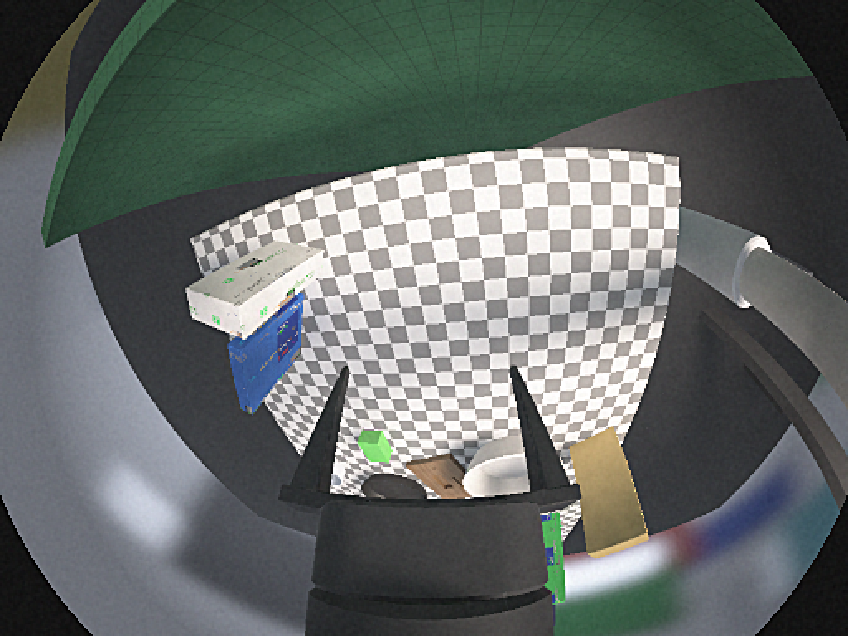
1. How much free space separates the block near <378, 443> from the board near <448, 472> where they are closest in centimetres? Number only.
3.5
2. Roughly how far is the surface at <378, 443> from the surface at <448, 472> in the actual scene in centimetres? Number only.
12.6
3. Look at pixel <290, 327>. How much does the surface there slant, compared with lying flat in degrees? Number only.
90
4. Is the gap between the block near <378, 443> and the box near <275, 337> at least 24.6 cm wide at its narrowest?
Nope
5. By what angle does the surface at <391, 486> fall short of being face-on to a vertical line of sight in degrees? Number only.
7
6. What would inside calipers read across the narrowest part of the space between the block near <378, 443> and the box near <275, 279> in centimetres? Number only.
23.4
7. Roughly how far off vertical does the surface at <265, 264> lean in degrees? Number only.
0
